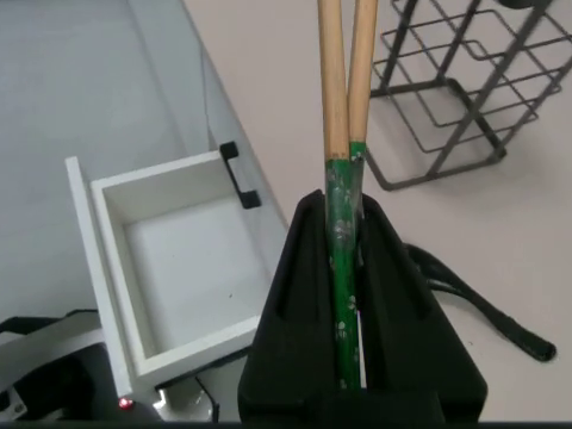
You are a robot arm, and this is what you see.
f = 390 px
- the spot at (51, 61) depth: 54 inches.
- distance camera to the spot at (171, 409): 29 inches.
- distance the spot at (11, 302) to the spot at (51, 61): 33 inches.
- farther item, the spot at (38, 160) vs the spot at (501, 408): The spot at (38, 160).
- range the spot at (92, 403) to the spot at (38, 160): 31 inches.
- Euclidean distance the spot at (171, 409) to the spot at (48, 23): 57 inches.
